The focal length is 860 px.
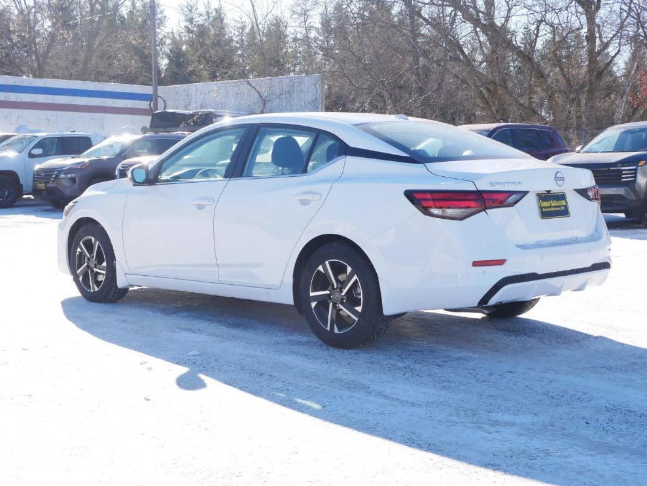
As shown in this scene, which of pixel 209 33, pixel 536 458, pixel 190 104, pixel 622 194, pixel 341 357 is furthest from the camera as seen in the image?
pixel 209 33

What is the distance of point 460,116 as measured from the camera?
30049mm

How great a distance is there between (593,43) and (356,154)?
2479 cm

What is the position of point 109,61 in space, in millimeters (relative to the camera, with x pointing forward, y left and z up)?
(54988, 13713, 11636)

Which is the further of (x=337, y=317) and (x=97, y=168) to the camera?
(x=97, y=168)

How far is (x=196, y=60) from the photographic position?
56872mm

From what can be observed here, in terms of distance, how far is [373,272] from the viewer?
17.9 ft

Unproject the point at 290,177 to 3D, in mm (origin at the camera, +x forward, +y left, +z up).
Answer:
(6007, 233, 455)

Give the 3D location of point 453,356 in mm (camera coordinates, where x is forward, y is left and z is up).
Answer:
(5628, -853, -744)

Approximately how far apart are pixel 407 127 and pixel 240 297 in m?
1.74

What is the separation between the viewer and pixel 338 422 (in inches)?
169

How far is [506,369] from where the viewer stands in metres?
5.30

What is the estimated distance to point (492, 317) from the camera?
6.85 metres

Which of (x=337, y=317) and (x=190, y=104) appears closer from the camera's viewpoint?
(x=337, y=317)

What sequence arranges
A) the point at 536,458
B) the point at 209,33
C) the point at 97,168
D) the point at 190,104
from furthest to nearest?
1. the point at 209,33
2. the point at 190,104
3. the point at 97,168
4. the point at 536,458

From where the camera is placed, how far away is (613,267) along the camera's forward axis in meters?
9.50

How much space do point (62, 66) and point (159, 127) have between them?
3070 centimetres

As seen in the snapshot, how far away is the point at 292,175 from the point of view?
6.01 metres

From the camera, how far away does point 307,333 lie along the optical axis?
6.33 meters

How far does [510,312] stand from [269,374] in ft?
7.88

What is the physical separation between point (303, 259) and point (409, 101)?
23.6 meters

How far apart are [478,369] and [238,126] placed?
2.64 m

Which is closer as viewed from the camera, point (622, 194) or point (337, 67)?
point (622, 194)
